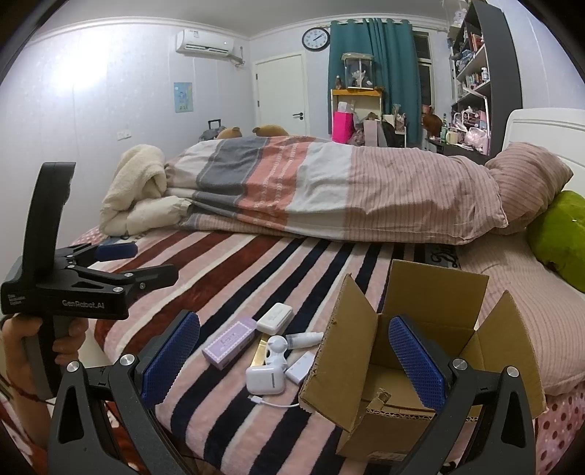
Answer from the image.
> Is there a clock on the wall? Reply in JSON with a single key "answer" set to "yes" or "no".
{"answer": "yes"}
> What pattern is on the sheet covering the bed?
Multicoloured stripes
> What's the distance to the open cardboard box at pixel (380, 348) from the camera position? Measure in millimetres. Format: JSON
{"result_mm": 262}
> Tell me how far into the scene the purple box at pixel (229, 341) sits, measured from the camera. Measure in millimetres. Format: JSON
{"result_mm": 316}
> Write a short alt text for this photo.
Robot gripper over a bed with small items and a box
